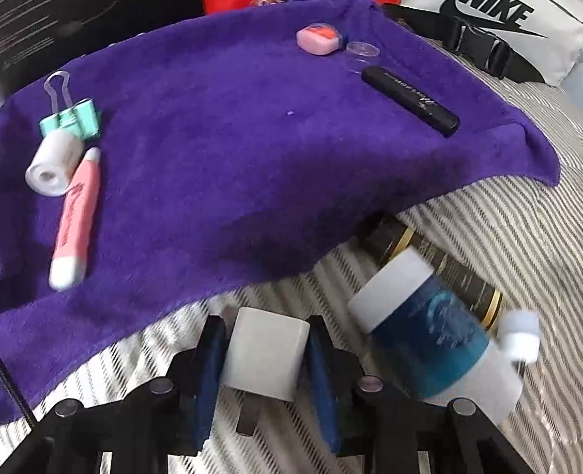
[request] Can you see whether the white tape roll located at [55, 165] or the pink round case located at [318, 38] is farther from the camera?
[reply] The pink round case, I'd say.
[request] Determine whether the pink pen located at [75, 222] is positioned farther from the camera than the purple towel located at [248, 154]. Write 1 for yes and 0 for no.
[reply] 0
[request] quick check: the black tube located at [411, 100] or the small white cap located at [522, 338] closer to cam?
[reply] The small white cap is in front.
